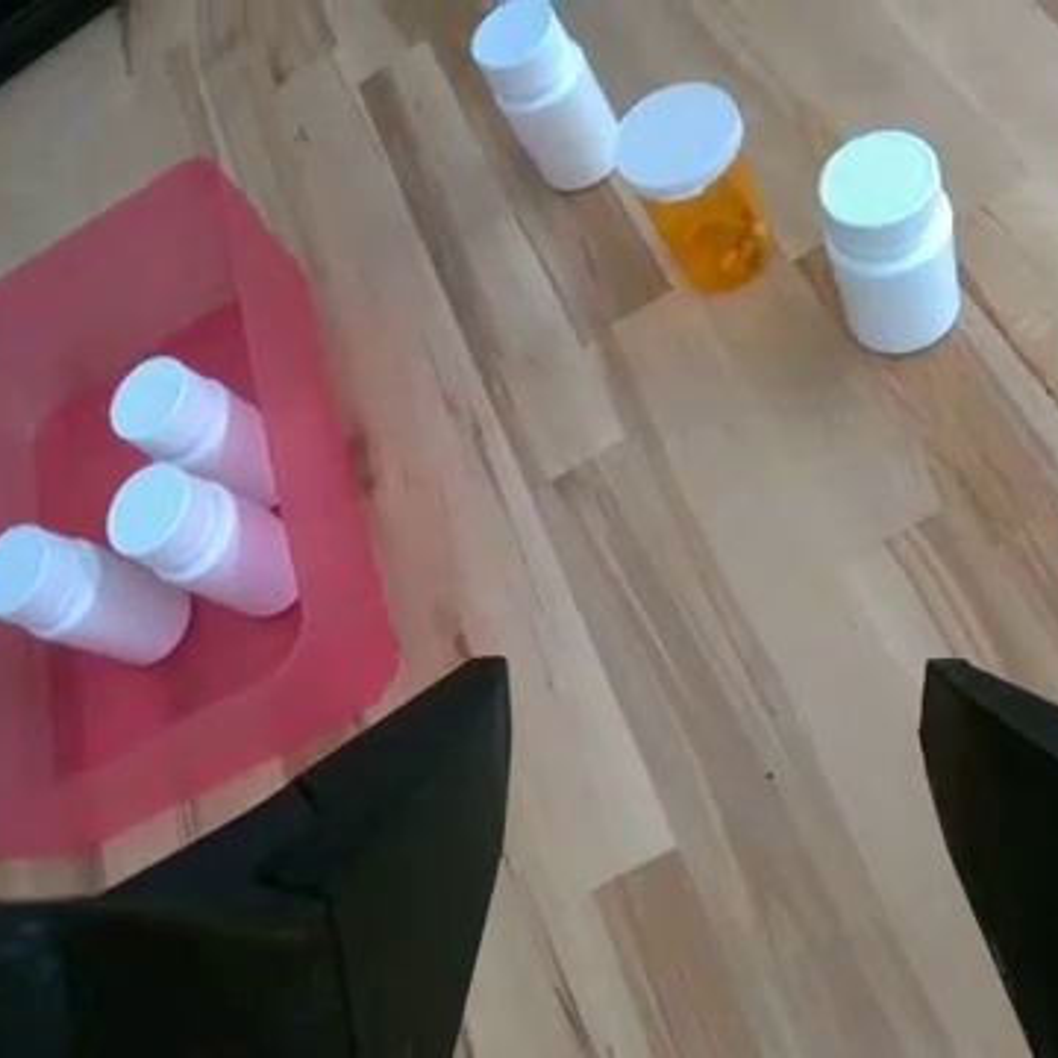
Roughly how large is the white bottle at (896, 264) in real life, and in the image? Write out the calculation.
Real span ≈ 7.4 cm
Edge pixels: (870, 133), (913, 349)
Span in pixels = √((913 - 870)² + (349 - 133)²) = 220 px
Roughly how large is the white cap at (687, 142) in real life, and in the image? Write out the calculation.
Real span ≈ 4.4 cm
Edge pixels: (618, 142), (742, 142)
Span in pixels = 742 - 618 = 124 px
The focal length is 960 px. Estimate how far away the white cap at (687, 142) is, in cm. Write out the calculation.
Depth = focal length × real span / span in pixels = 960 × 4.4 / 124 = 34.1 cm
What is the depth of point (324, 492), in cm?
36.4
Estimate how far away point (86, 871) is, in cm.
37.8
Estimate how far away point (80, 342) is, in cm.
46.5
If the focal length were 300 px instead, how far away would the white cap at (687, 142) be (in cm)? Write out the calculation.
Depth = focal length × real span / span in pixels = 300 × 4.4 / 124 = 10.6 cm
